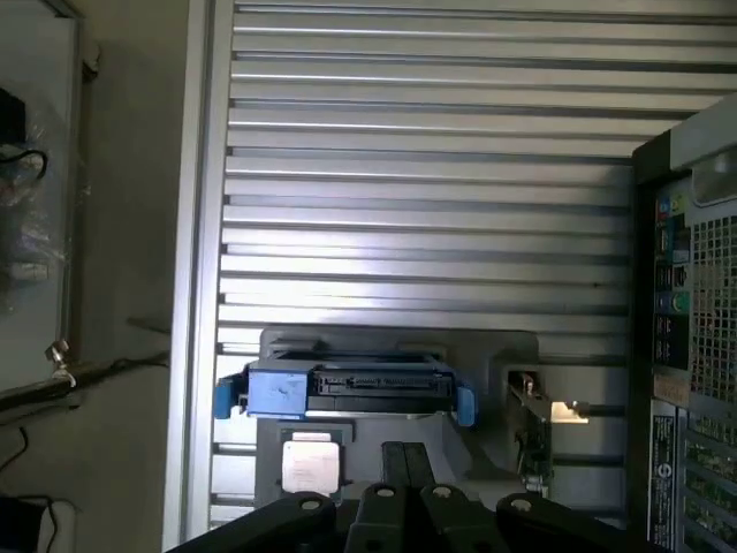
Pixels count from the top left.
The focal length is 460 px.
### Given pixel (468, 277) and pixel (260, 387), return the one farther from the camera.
Pixel (468, 277).

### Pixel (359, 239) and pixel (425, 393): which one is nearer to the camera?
Pixel (425, 393).

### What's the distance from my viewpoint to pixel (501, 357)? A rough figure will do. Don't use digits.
Thirty-five centimetres.

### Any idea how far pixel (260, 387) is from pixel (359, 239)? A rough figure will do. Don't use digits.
Nineteen centimetres.

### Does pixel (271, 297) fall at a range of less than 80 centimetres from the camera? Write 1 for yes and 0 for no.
1

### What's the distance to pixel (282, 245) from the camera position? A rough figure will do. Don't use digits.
Thirty-seven centimetres.

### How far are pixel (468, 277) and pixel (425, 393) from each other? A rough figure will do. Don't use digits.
Eighteen centimetres.

